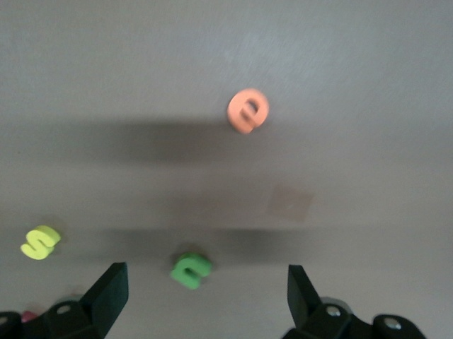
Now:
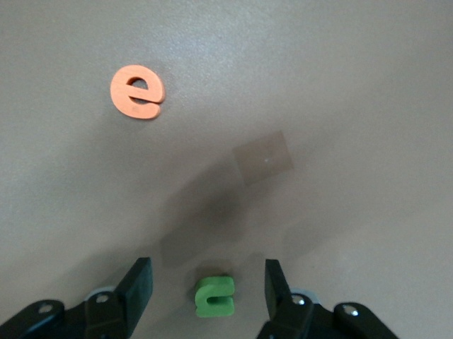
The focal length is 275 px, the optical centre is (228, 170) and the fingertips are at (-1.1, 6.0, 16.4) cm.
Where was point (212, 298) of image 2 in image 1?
[189, 270]
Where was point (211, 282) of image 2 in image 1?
[196, 259]
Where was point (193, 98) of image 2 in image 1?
[278, 136]
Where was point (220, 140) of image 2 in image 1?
[273, 173]
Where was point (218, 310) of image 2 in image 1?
[187, 280]
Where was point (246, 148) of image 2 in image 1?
[284, 190]
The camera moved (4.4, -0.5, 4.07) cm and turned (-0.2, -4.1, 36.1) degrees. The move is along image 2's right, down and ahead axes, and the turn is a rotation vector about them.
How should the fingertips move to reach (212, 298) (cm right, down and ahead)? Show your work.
In image 1: (189, 270)
Lens distortion: small
Corrected for the turn = (189, 270) rotated by (0.2, 4.1, -36.1) degrees = (274, 267)
Shift in x = 274 - 212 = 62 px
Pixels from centre = 274 - 228 = 46 px
Depth = (focal length · move right - pixels from centre · move ahead) / shift = (275 · 4.4 - 46 · 4.07) / 62 = (1210 - 187.22) / 62 = 1022.78 / 62 = 16.5 cm
Right of the camera = (x - centre x) · depth / focal length = (212 - 228) · 16.5 / 275 = -1.0 cm
Down from the camera = (y - centre y) · depth / focal length = (298 - 170) · 16.5 / 275 = 7.7 cm
Offset = (right, down, depth) - fingertips = (-1.0, 7.7, 16.5) - (-1.1, 6.0, 16.4) = (0.1, 1.7, 0.1) cm
Between the fingers? maybe
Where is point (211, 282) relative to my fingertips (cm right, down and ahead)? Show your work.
In image 1: (196, 259)
Lens distortion: small
Corrected for the turn = (196, 259) rotated by (0.2, 4.1, -36.1) degrees = (273, 254)
Shift in x = 273 - 211 = 62 px
Pixels from centre = 273 - 228 = 45 px
Depth = (focal length · move right - pixels from centre · move ahead) / shift = (275 · 4.4 - 45 · 4.07) / 62 = (1210 - 183.15) / 62 = 1026.85 / 62 = 16.6 cm
Right of the camera = (x - centre x) · depth / focal length = (211 - 228) · 16.6 / 275 = -1.0 cm
Down from the camera = (y - centre y) · depth / focal length = (282 - 170) · 16.6 / 275 = 6.8 cm
Offset = (right, down, depth) - fingertips = (-1.0, 6.8, 16.6) - (-1.1, 6.0, 16.4) = (0.1, 0.8, 0.2) cm
Between the fingers? yes
